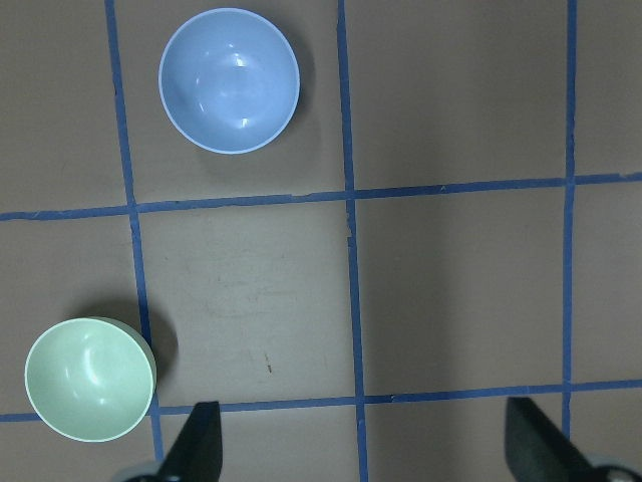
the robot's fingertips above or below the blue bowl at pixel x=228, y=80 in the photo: Below.
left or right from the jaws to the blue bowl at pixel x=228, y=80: Left.
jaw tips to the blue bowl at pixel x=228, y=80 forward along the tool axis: 0.349 metres.
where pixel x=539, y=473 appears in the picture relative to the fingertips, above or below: Below.
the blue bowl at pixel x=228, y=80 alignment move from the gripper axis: Left by 0.115 metres and up by 0.188 metres.
